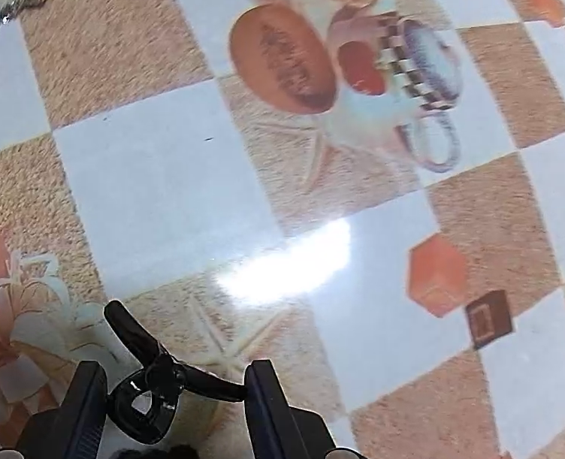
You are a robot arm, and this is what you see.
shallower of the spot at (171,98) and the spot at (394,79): spot at (171,98)
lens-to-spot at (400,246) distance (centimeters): 17.5
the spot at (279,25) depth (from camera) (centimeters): 18.1
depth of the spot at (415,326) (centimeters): 17.1
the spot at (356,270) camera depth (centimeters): 16.8
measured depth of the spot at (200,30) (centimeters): 17.2
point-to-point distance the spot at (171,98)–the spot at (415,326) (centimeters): 12.4
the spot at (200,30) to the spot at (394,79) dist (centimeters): 8.4
